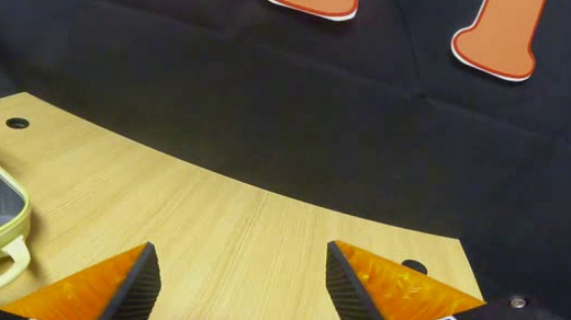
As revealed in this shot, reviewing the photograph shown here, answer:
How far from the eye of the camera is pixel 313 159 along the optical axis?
0.640 meters

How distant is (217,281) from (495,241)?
0.581 meters

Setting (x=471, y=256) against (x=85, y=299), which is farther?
(x=471, y=256)

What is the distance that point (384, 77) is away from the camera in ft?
1.721

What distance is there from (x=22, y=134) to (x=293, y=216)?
588 mm

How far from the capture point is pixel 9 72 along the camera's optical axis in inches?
26.98

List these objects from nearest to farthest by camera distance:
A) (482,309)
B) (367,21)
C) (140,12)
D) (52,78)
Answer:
(482,309)
(367,21)
(140,12)
(52,78)

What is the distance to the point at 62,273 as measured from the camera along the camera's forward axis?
0.378m

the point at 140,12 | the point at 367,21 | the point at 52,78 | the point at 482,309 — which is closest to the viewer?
the point at 482,309

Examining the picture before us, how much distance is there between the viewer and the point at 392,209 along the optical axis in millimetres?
674

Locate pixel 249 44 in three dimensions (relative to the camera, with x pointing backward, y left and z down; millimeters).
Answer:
(-537, 55, -209)

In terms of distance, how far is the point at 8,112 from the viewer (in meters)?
0.639

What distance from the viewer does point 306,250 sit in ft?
1.919

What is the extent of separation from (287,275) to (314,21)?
438 mm

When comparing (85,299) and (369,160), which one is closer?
(85,299)

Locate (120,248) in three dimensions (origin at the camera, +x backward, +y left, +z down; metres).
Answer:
(-0.460, 0.230, 0.154)

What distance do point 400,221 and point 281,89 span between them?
1.263ft

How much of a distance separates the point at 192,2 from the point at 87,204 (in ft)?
1.375

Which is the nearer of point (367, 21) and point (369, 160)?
point (367, 21)

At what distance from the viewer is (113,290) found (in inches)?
4.33

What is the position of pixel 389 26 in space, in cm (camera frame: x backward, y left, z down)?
(-47.7, -16.0, -21.6)

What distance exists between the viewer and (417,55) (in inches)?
19.43

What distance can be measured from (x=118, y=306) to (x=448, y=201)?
2.135 ft
